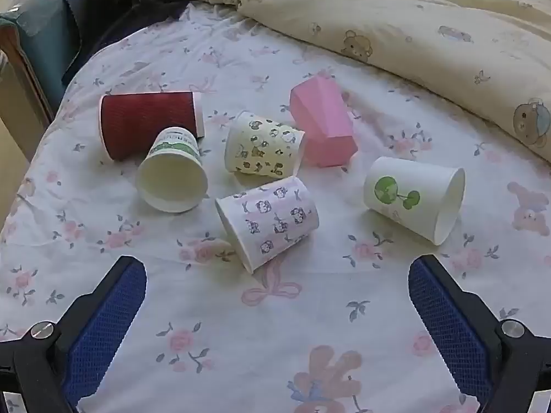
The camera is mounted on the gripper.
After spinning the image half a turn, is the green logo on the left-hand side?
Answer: yes
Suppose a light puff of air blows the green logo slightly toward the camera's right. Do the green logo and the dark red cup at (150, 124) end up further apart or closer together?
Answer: further apart
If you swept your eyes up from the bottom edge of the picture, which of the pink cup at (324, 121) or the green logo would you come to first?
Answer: the green logo
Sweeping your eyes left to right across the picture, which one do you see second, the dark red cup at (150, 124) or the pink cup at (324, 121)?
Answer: the pink cup
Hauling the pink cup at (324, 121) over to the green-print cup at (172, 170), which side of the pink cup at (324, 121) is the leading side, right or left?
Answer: left
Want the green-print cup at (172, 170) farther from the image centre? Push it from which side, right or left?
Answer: right
